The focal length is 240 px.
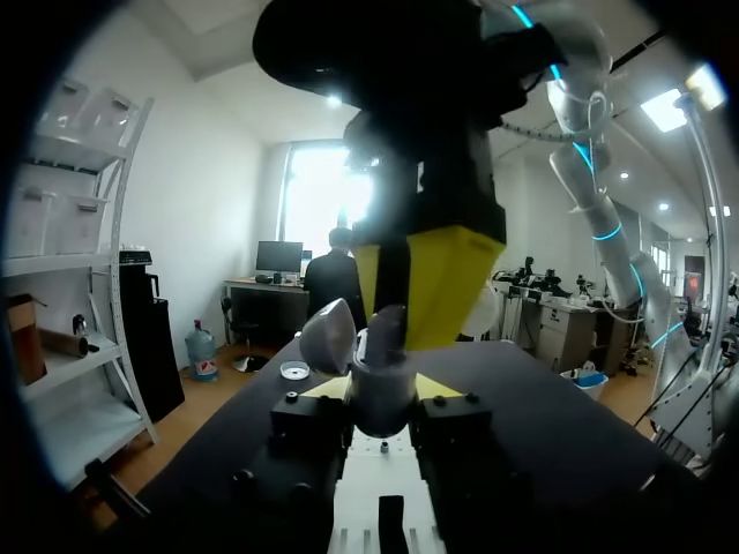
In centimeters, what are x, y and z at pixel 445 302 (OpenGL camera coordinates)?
(1.8, -0.6, -6.6)

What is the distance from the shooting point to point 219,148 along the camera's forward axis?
1718 millimetres

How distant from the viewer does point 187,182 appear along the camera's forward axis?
1.420 meters

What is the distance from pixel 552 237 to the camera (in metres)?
2.498

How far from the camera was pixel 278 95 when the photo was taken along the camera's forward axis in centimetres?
166.7

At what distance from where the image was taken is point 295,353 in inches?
21.94

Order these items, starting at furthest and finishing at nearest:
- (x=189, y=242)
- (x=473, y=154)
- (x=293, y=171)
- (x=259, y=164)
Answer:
1. (x=293, y=171)
2. (x=259, y=164)
3. (x=189, y=242)
4. (x=473, y=154)

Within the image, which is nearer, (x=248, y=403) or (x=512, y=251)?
(x=248, y=403)

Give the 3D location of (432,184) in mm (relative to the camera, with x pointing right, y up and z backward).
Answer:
(14, 28, -63)

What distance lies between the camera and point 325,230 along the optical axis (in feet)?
9.199

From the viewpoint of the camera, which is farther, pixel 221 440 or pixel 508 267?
pixel 508 267

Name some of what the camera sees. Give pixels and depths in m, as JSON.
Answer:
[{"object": "earbud case", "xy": [381, 398], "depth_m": 0.080}]

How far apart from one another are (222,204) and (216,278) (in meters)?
0.743

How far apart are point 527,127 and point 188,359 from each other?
3.930 m

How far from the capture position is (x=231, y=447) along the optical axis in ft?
0.686

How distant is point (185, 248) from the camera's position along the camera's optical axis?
60.68 inches

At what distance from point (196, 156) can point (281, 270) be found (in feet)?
4.991

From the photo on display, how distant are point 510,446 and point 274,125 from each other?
3.151m
